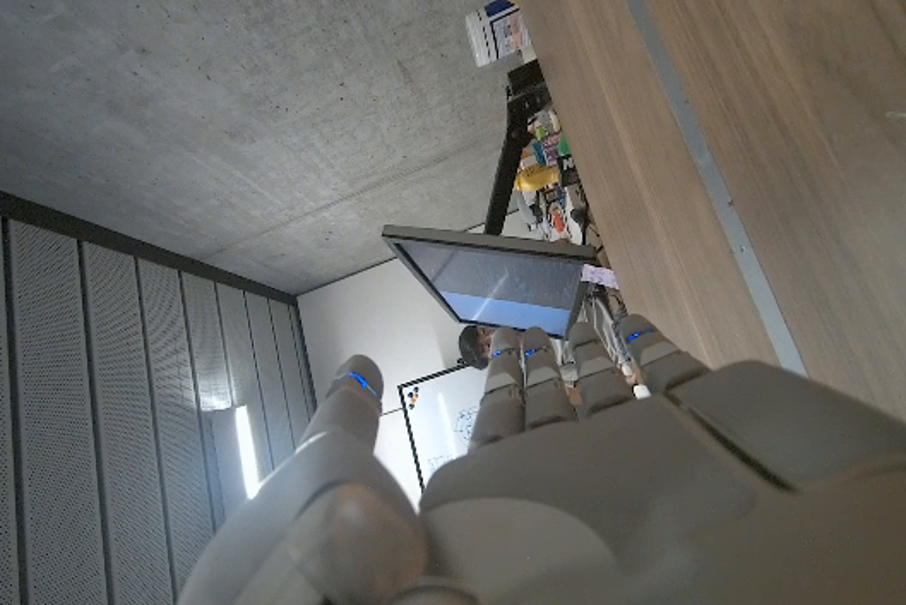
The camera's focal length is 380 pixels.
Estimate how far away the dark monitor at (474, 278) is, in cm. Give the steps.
Actual span ≈ 36.1 cm
Endpoints: (412, 271), (584, 293)
Span in pixels = √((584 - 412)² + (293 - 271)²) = 173 px
Depth = focal length · actual span / span in pixels = 380 · 36.1 / 173 = 79.3 cm
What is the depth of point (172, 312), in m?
1.687
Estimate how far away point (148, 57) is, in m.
0.968
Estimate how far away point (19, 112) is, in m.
1.008
